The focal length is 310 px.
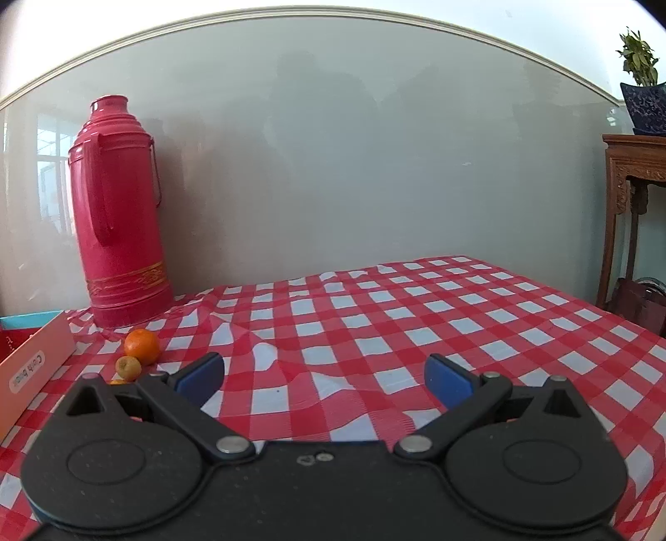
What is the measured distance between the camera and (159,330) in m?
0.365

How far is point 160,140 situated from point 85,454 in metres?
0.560

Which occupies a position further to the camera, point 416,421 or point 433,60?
point 433,60

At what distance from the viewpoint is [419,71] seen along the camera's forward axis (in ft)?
1.637

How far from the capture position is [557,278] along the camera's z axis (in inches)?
27.56

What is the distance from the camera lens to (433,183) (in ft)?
1.856

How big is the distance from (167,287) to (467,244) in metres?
0.584

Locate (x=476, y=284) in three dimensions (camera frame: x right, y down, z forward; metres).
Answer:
(0.227, 0.003, 0.427)

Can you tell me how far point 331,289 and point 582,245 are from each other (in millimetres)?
820

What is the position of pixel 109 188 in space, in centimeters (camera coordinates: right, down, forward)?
(-28.7, -12.5, 32.5)

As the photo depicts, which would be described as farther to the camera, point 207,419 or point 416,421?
point 416,421

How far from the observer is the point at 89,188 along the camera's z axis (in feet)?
0.978

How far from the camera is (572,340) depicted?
9.41 inches

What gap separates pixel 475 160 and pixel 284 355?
22.35 inches

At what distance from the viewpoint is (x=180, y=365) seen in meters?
0.283

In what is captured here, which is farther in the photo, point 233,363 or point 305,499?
point 233,363

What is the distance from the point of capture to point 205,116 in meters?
0.459

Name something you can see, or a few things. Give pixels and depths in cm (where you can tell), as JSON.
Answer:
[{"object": "brownish fruit", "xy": [128, 367], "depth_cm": 24.4}, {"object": "wooden stand", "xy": [633, 200]}, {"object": "tall red thermos", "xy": [119, 217], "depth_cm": 34.7}, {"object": "mandarin", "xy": [142, 346], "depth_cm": 27.0}, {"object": "red-white checked cloth", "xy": [375, 316], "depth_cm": 36.0}]
